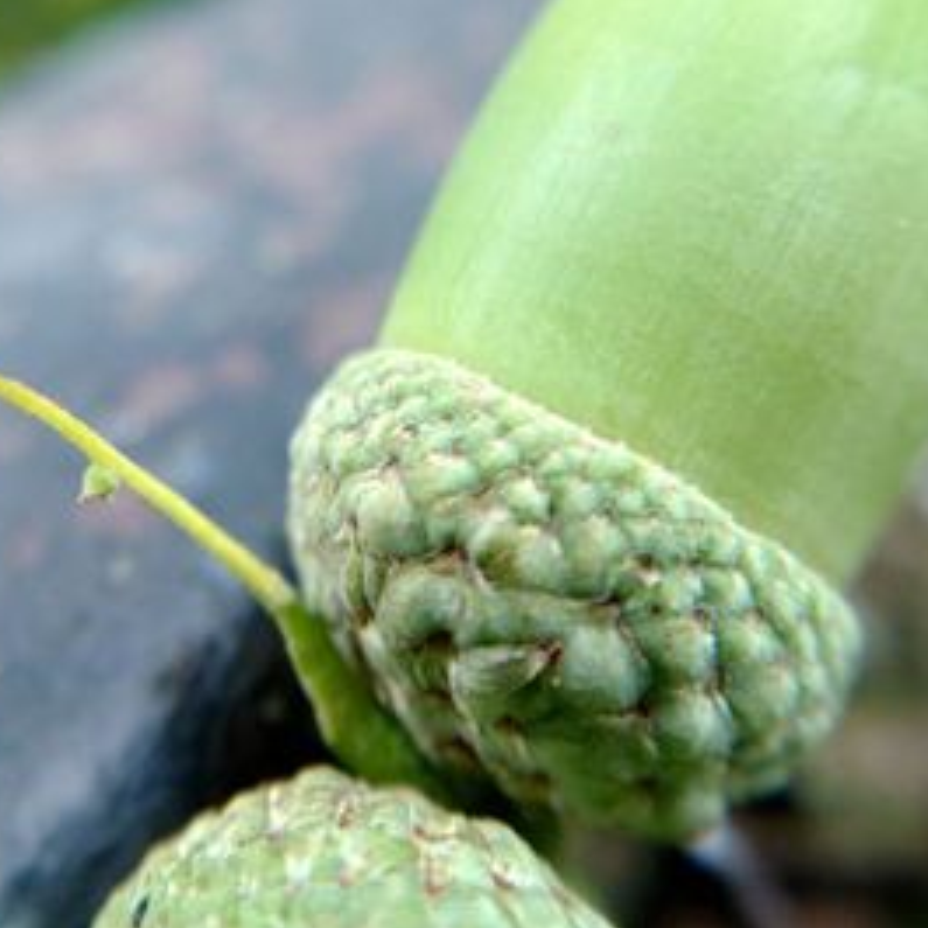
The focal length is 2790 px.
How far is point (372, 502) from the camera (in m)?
0.073
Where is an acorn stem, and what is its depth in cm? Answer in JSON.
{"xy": [253, 572], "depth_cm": 7.7}
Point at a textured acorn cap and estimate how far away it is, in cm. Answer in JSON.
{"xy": [558, 604], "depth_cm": 7.2}
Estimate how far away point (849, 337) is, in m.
0.078
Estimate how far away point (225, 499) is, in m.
0.097
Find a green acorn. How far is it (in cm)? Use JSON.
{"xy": [684, 323], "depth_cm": 7.7}
